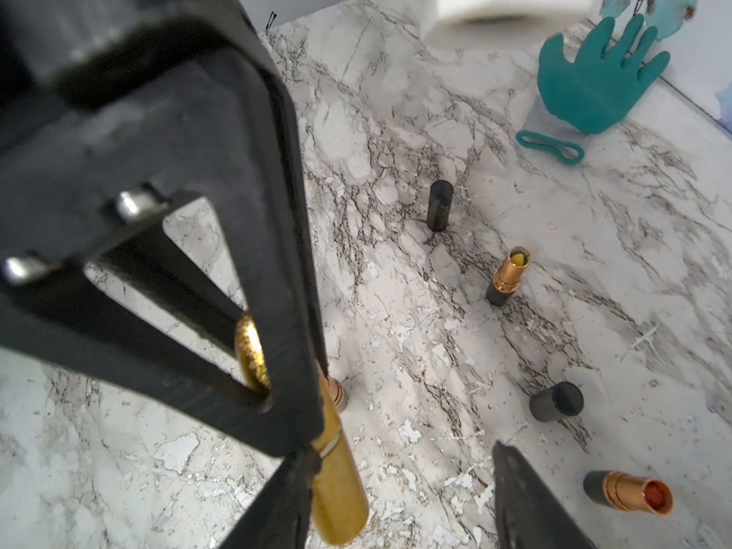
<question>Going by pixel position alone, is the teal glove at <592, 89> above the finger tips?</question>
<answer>Yes.</answer>
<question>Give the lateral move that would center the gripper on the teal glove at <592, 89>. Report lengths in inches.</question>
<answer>8.4 inches right.</answer>
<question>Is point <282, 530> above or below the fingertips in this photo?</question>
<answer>Below.</answer>
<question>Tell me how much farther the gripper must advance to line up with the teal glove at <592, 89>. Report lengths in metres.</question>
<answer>0.369 metres.</answer>
